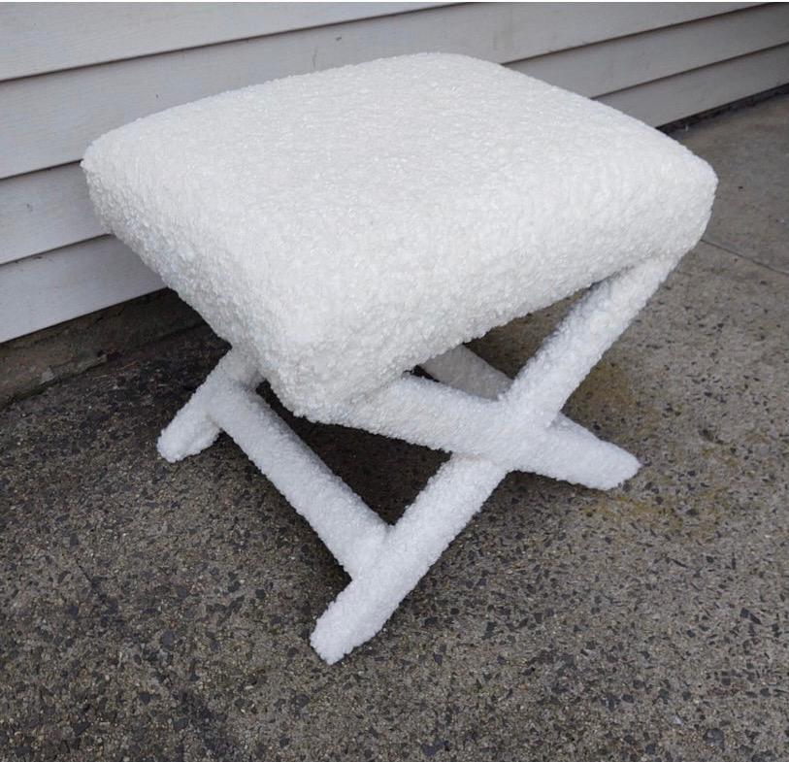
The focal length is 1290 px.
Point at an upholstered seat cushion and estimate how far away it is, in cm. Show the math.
Position in the image: (388, 210)
Opposite edges: (112, 229), (713, 190)
Size in the image = √((713 − 112)² + (229 − 190)²) = 602 px
Actual size ≈ 54.2 cm
Distance = focal length × actual size ÷ size in the image = 1290 × 54.2 ÷ 602 = 116.1 cm
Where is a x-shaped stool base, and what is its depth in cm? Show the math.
Position in the image: (430, 420)
Opposite edges: (170, 459), (674, 261)
Size in the image = √((674 − 170)² + (459 − 261)²) = 541 px
Actual size ≈ 55.8 cm
Distance = focal length × actual size ÷ size in the image = 1290 × 55.8 ÷ 541 = 133.1 cm
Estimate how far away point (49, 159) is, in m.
1.51
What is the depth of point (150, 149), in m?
1.22
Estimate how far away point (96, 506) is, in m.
1.51
